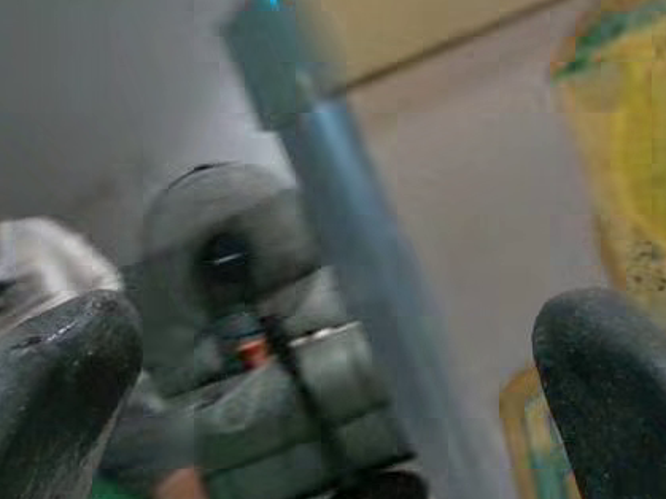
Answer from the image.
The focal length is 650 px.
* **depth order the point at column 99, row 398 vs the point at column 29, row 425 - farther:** The point at column 99, row 398.
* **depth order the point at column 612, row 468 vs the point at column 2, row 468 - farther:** The point at column 612, row 468.
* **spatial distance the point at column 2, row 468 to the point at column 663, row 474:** 0.07 m.
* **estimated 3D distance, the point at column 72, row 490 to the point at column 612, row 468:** 0.07 m.
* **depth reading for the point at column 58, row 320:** 0.08 m.
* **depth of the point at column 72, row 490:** 0.08 m.
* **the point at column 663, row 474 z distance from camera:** 0.07 m.
